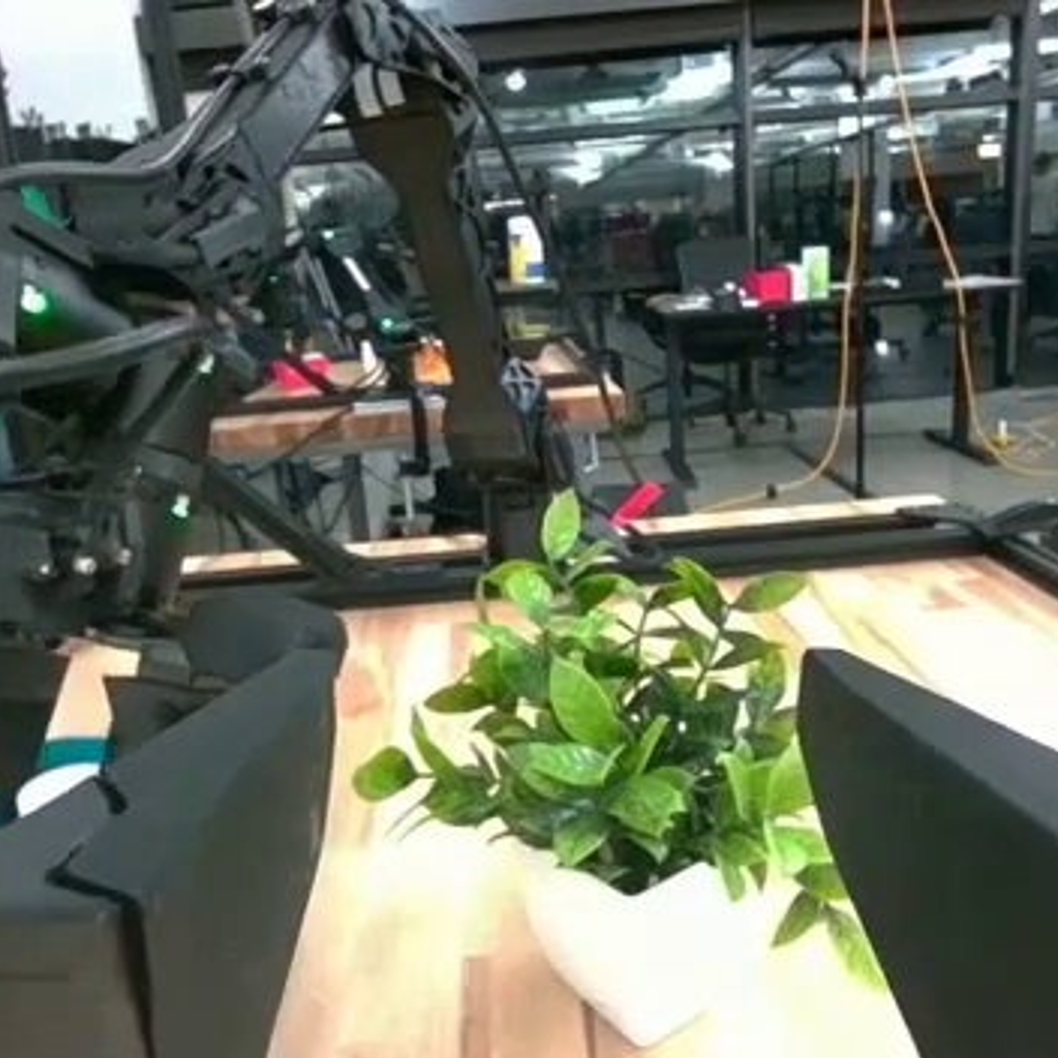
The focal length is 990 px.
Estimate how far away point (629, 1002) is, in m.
0.33
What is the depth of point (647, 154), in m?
4.06
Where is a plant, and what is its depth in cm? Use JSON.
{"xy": [638, 776], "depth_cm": 30.3}
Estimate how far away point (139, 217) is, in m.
0.38
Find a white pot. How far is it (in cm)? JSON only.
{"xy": [653, 951], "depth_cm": 32.3}
